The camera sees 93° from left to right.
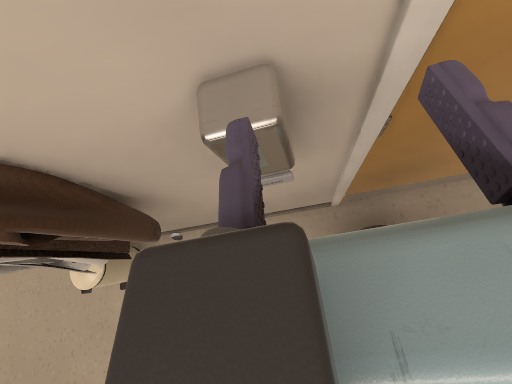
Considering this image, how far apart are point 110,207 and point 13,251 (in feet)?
0.68

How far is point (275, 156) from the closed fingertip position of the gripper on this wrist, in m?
0.26

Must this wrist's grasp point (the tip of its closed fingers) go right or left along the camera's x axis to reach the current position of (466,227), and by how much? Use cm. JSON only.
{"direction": "right", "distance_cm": 4.4}

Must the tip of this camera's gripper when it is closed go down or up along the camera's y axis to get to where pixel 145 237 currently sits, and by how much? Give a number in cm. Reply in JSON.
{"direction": "down", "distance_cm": 17.5}

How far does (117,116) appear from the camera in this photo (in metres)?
0.38

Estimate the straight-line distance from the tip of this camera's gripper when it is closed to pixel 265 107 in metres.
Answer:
0.18

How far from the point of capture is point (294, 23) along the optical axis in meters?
0.26

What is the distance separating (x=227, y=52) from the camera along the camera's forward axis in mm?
288

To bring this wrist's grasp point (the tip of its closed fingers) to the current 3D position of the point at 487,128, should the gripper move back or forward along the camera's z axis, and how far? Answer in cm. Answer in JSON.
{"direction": "back", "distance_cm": 4.1}

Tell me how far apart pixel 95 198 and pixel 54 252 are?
15.5 centimetres

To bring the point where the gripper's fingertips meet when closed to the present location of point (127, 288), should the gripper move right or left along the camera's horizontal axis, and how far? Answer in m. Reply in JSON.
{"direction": "left", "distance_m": 0.020}

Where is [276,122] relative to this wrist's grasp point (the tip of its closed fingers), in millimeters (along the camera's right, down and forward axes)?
(25, -51, 169)

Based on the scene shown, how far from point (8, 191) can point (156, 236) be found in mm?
416

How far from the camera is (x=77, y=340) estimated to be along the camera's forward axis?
1.78 meters

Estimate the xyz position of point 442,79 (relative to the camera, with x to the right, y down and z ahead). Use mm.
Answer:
(68, -41, 89)

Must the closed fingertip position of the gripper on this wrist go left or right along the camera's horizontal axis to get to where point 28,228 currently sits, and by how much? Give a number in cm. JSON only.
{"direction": "left", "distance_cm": 42.6}

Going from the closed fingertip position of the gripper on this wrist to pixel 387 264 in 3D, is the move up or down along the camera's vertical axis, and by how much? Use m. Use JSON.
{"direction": "down", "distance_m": 0.045}

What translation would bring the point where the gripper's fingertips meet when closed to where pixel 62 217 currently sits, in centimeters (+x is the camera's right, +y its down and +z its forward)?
(-42.1, 8.6, 41.3)

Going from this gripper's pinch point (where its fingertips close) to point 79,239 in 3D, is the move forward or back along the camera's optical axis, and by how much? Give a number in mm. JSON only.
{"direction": "forward", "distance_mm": 507}

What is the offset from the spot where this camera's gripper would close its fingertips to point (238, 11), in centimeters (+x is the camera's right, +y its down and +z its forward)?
(-1.7, -14.9, 12.6)
